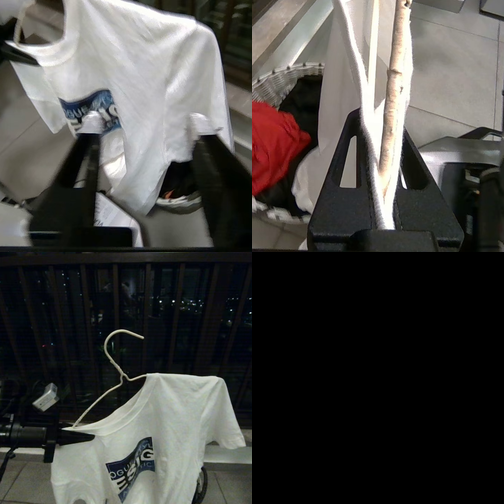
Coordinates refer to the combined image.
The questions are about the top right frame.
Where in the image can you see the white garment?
(342, 81)

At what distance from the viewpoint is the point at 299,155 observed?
0.51 metres

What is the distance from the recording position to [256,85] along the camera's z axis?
559 mm

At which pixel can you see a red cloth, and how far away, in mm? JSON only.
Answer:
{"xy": [252, 145], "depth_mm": 449}

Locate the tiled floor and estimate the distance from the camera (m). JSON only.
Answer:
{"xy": [447, 73], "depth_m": 1.159}

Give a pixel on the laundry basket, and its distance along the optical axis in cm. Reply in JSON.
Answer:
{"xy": [278, 81], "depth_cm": 60.1}

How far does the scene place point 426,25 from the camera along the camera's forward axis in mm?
1315

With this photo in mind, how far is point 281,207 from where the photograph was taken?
1.565 feet

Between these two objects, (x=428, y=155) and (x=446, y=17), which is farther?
(x=446, y=17)

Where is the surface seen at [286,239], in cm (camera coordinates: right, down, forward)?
(-27.1, 33.7, 70.0)

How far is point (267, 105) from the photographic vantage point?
0.52 meters

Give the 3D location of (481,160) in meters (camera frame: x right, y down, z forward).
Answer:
(0.264, 0.090, 0.664)

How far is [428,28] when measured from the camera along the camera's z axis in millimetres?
1307

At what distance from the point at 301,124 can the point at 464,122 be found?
71.3 cm

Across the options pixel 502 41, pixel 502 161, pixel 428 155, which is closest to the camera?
pixel 502 161

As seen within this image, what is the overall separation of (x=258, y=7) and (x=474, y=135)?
76.2 centimetres

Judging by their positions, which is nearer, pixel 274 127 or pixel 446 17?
pixel 274 127

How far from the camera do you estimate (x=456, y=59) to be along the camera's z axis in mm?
1216

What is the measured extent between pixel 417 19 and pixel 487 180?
1.05 meters

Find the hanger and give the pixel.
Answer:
(394, 100)

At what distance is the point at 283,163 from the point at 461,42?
113.1 cm

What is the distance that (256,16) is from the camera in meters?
0.73
